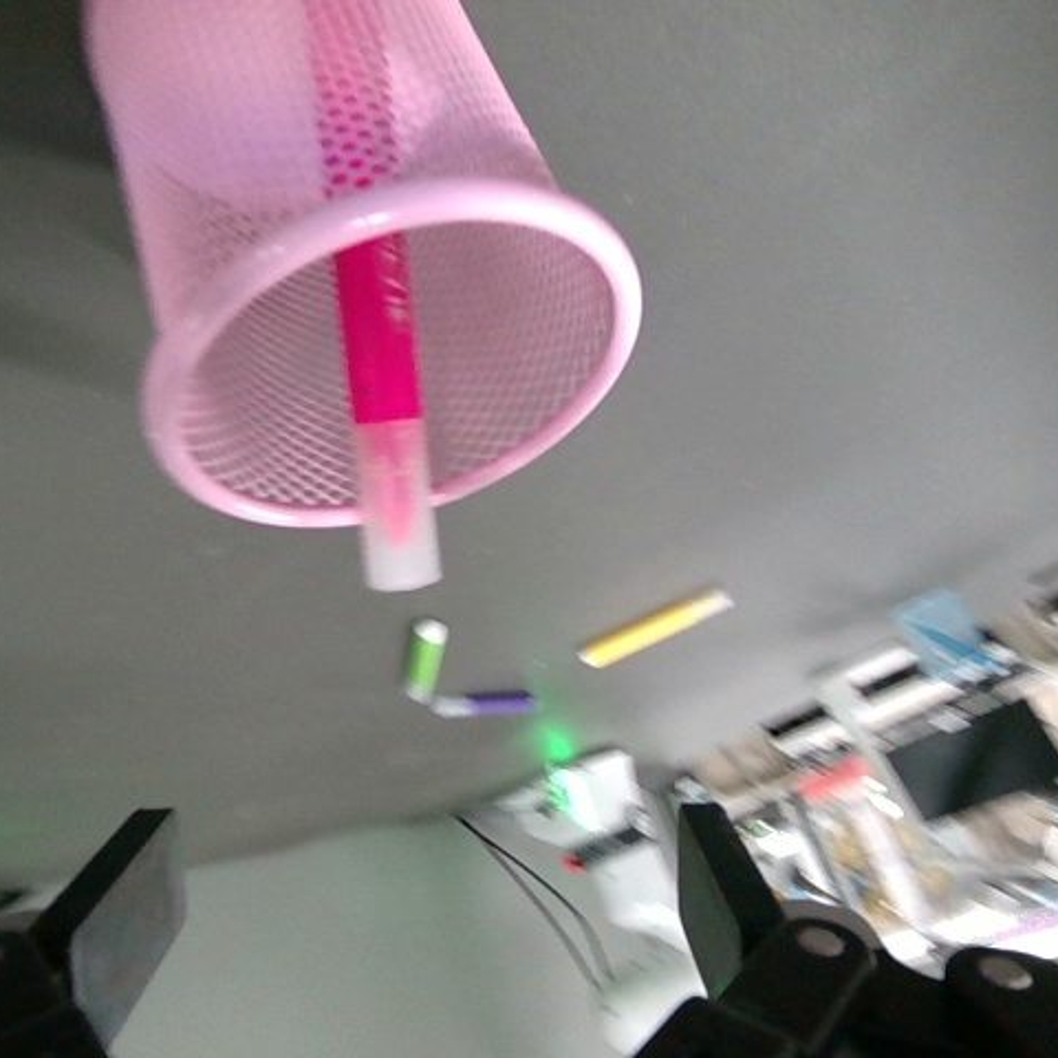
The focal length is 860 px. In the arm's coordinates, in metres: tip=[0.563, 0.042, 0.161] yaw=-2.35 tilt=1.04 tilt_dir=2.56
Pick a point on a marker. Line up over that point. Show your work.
Marker: pixel (375, 331)
Where the gripper would land: (254, 272)
Error right in the image ≈ 0.020 m
Error up in the image ≈ 0.048 m (measured parallel to the ground, though from here the point appears below the landing spot)
Image right, in the arm's axes = (cos(yaw), sin(yaw)) = (cos(-2.35), sin(-2.35)) = (-0.703, -0.711)
Image up, in the arm's axes = (-sin(yaw), cos(yaw)) = (0.711, -0.703)
Move = error right × image right + error up × image up = 0.020 × (-0.703, -0.711) + 0.048 × (0.711, -0.703) = (0.020, -0.048) m
New position = tip + move = (0.563, 0.042) + (0.020, -0.048) = (0.583, -0.006) m
Length of the move = √(0.020² + (-0.048)²) = 0.052 m
Lined up before moving (within 0.02 m)? 0.052 ≥ 0.02, so no
